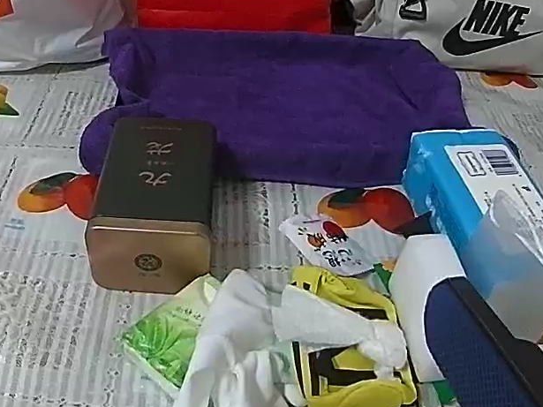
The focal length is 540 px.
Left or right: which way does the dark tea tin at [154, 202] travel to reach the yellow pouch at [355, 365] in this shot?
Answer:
right
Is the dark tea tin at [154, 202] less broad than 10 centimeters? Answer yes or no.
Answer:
yes
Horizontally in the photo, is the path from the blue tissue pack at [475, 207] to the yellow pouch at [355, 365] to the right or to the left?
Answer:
left
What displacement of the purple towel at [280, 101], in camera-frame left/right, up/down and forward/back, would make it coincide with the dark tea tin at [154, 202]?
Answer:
left 11.1 centimeters, down 7.5 centimeters, back 20.3 centimeters
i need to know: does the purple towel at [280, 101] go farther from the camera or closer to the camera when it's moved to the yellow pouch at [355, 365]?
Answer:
closer
